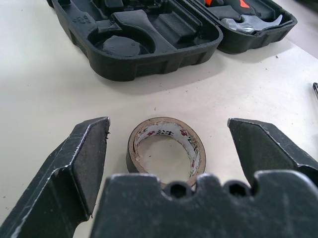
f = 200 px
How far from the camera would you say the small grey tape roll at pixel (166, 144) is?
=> About 13.1 cm.
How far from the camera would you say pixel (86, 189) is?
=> About 6.6 cm.
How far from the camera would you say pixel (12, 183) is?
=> About 10.2 cm.
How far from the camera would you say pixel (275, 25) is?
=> About 24.3 cm.
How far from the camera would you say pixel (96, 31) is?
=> About 16.8 cm.
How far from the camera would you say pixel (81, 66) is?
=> About 16.6 cm.
